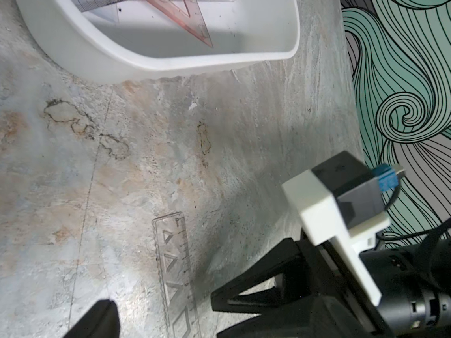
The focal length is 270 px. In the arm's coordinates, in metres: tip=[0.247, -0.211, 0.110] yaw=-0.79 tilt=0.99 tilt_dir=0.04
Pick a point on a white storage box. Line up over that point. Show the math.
White storage box: pixel (72, 43)
Spot straight below the gripper: (96, 272)
Offset right in the image ~ -0.041 m
Offset up in the image ~ 0.107 m
Image right, in the arm's axes = (cos(yaw), sin(yaw)) = (cos(-0.79), sin(-0.79)) = (0.704, -0.710)
Image up, in the arm's axes = (-sin(yaw), cos(yaw)) = (0.710, 0.704)
Move = offset right * image right + offset up * image up = -0.041 * (0.704, -0.710) + 0.107 * (0.710, 0.704) = (0.047, 0.104) m
Goal = tip + move = (0.247, -0.211) + (0.047, 0.104) = (0.294, -0.107) m
Distance to move = sqrt(0.047**2 + 0.104**2) = 0.114 m
Lined up before the move (within 0.02 m)? 0.114 >= 0.02, so no
